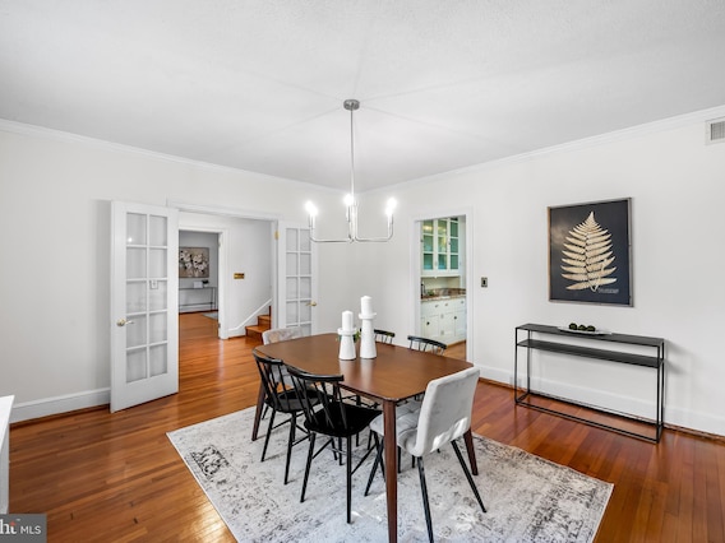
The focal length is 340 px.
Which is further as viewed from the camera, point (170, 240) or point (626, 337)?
point (170, 240)

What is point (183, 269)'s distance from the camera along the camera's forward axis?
952 cm

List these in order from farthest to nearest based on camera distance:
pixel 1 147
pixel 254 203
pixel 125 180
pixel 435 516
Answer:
pixel 254 203 → pixel 125 180 → pixel 1 147 → pixel 435 516

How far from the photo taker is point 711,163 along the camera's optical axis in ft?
9.02

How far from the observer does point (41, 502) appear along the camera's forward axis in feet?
6.76

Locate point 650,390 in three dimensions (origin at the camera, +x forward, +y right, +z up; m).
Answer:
(3.03, 2.56, -1.06)

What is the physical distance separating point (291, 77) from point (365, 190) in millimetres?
3297

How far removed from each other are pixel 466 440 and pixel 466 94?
2.42 m

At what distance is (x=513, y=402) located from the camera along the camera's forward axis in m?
3.51

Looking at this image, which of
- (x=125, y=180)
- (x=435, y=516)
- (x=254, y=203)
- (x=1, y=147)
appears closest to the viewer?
(x=435, y=516)

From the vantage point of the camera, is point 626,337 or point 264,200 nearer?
point 626,337

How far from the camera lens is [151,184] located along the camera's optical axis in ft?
12.3

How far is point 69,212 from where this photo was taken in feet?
10.8

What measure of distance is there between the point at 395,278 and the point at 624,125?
10.4ft

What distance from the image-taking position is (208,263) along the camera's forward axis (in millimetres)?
10053

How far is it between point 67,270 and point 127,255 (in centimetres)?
50

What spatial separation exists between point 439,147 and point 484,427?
2.73 metres

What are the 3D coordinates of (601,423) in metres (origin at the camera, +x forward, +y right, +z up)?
(3.02, 2.12, -1.35)

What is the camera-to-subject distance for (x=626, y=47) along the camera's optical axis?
196cm

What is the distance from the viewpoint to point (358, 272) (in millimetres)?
5704

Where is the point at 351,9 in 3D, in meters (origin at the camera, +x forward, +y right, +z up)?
(1.68, -0.05, 1.28)

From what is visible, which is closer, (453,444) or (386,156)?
(453,444)

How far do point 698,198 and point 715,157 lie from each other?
12.9 inches
